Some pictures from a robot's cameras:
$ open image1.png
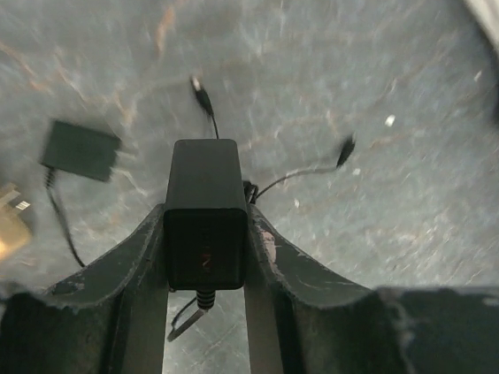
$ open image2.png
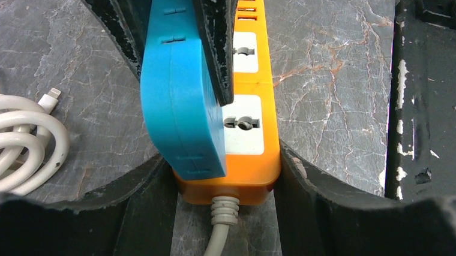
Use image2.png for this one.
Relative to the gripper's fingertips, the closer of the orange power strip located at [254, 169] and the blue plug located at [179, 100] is the orange power strip.
